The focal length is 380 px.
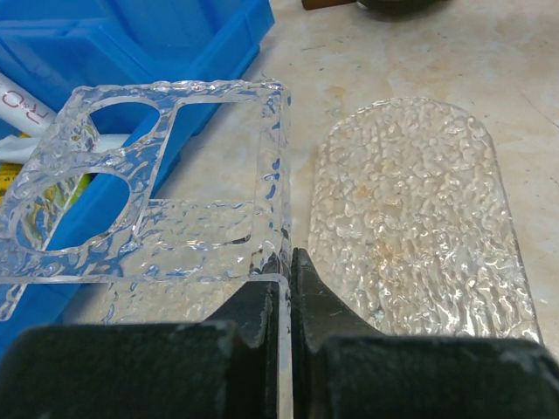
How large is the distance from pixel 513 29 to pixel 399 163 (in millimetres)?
169

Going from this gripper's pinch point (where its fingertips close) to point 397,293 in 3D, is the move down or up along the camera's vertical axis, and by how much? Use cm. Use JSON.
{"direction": "down", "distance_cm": 2.7}

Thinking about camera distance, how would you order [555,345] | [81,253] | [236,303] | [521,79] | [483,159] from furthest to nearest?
[521,79] > [483,159] > [555,345] > [81,253] > [236,303]

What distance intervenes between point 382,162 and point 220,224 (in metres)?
0.168

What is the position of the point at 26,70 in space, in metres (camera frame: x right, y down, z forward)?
(-0.216, -0.119, 0.322)

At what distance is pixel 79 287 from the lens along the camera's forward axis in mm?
274

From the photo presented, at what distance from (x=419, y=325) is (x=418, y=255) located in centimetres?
4.1

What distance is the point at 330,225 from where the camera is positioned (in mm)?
245

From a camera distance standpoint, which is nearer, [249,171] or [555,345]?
[555,345]

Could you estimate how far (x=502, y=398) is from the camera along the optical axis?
0.097ft

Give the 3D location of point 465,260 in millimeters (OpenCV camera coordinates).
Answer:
(103, 28, 206)

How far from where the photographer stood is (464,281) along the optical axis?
0.199m

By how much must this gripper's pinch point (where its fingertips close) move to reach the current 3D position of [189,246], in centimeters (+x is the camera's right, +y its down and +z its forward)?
(-3.1, -0.8, -2.9)

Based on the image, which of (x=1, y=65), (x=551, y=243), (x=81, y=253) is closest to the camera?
(x=81, y=253)

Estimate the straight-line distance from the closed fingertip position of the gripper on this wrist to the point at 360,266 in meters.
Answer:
0.087

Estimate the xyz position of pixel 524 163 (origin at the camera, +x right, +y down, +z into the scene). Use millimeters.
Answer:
(153, -29, 231)

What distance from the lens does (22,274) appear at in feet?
0.378

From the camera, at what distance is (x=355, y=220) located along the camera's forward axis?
24.1 cm

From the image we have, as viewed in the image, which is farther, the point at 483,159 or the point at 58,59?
the point at 58,59

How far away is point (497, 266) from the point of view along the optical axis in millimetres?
199

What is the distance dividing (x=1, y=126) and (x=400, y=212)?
371 mm

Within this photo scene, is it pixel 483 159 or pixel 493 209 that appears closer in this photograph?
pixel 493 209

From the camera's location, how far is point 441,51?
313 millimetres

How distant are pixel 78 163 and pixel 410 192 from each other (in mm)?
188

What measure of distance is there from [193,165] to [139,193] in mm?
184

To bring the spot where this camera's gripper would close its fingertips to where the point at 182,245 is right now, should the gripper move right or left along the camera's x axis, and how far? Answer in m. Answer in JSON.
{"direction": "left", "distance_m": 0.034}

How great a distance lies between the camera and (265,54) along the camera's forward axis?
387 mm
